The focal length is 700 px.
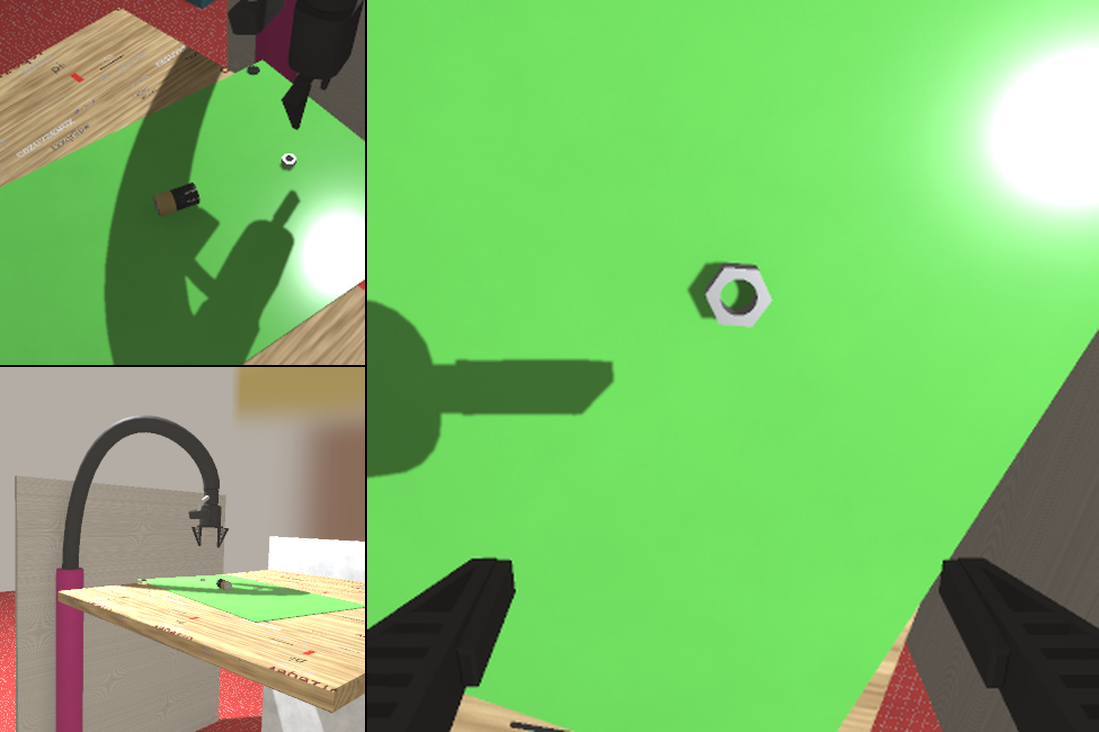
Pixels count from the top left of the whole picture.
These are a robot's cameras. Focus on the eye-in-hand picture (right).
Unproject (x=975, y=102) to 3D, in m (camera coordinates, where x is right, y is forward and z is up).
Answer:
(0.064, 0.188, 0.070)

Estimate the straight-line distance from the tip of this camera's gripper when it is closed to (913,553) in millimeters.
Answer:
145

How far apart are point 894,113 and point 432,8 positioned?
122 millimetres

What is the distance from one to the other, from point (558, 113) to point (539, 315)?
0.056 meters

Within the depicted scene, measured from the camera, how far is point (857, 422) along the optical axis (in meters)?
0.215

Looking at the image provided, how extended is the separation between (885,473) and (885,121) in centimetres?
10.5

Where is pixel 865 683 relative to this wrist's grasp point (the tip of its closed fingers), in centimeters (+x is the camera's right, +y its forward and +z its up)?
(4.7, 14.4, -8.0)

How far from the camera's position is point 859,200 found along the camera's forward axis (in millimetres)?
194

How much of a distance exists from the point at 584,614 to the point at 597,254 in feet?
0.402

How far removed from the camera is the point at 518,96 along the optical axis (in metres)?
0.181

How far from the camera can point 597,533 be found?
0.223 metres

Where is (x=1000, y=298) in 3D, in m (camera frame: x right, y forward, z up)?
(0.077, 0.205, 0.019)

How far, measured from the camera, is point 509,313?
7.83 inches

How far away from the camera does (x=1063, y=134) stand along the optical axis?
192mm

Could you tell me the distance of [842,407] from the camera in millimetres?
214

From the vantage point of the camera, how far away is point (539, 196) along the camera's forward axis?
18.9 cm

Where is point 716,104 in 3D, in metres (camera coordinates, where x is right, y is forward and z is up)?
(-0.004, 0.184, 0.069)

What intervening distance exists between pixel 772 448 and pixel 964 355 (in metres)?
0.063

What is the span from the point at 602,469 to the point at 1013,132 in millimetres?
152

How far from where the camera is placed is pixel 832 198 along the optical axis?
194mm
